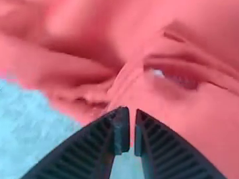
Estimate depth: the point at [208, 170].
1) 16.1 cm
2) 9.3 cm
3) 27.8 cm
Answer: 2
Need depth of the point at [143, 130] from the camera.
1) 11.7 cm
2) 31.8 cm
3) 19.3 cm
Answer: 1
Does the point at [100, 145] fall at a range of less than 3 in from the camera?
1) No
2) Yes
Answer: 1
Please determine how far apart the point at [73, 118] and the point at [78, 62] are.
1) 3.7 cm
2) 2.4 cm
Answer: 1
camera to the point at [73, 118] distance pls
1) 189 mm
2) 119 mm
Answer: 1
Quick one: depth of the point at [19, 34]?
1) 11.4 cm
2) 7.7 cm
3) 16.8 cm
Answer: 3
